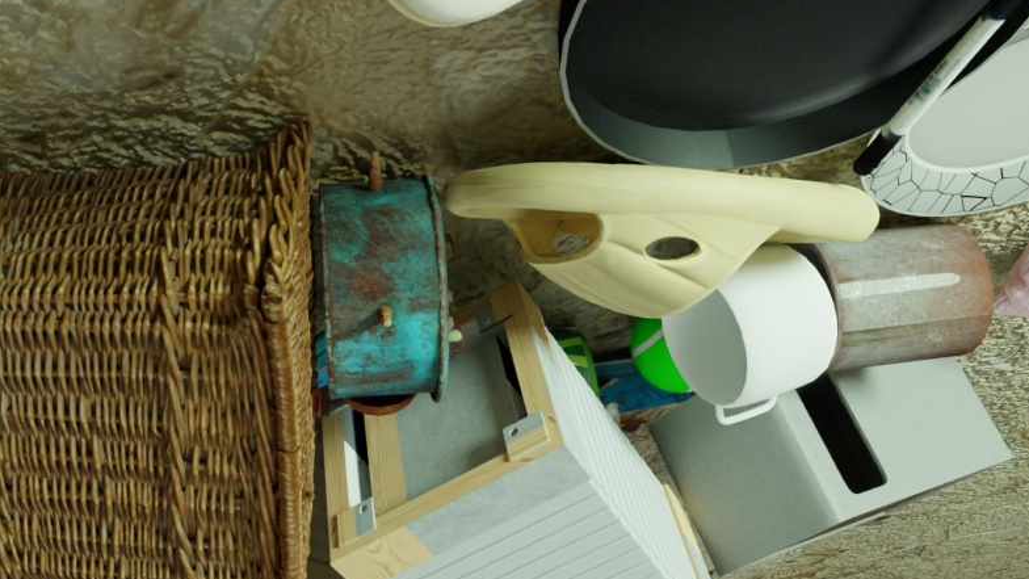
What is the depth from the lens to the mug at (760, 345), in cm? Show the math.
Edges: (688, 386), (827, 284)
Physical span parallel to the image plane ≈ 10.6 cm
Span in pixels = √((827 - 688)² + (386 - 284)²) = 172 px
Focal length ≈ 1200 px
Distance from the camera = focal length × physical span / span in pixels = 1200 × 10.6 / 172 = 74.0 cm
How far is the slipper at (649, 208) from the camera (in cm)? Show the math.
Edges: (448, 211), (880, 211)
Physical span parallel to the image plane ≈ 23.2 cm
Span in pixels = 880 - 448 = 432 px
Distance from the camera = focal length × physical span / span in pixels = 1200 × 23.2 / 432 = 64.4 cm
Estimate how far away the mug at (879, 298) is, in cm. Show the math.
Edges: (789, 244), (987, 331)
Physical span parallel to the image plane ≈ 14.1 cm
Span in pixels = √((987 - 789)² + (331 - 244)²) = 216 px
Distance from the camera = focal length × physical span / span in pixels = 1200 × 14.1 / 216 = 78.3 cm
